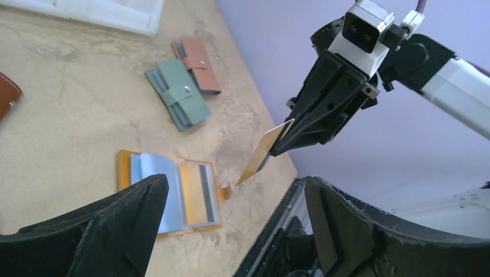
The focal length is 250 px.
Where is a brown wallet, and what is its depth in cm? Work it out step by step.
Position in the image: (189, 49)
Endpoints: (183, 36), (208, 93)
Span in the image = sqrt((208 - 183)^2 + (93 - 36)^2) = 62 px
Actual span: about 11.2 cm
Distance = focal length * actual span / span in the image = 250 * 11.2 / 62 = 45.2 cm
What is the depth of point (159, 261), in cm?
28.3
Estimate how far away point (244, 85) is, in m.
0.64
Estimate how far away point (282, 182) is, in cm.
61.4
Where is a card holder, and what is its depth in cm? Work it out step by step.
Position in the image: (169, 78)
Endpoints: (159, 61), (196, 123)
Span in the image = sqrt((196 - 159)^2 + (123 - 61)^2) = 72 px
Actual span: about 10.5 cm
Distance = focal length * actual span / span in the image = 250 * 10.5 / 72 = 36.5 cm
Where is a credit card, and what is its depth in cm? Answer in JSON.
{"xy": [260, 156], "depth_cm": 27.4}
